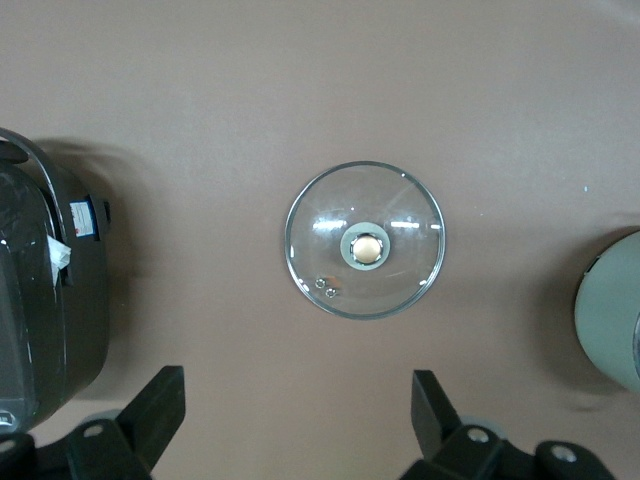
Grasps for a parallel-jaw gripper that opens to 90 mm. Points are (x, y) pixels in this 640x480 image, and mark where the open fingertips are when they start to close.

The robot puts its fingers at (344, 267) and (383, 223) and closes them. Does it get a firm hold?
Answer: Yes

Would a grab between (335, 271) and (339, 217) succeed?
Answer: No

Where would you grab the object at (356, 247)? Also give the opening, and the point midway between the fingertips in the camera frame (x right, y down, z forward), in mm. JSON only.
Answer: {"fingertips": [[338, 262], [391, 229]], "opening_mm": 89, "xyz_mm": [59, 2, 550]}

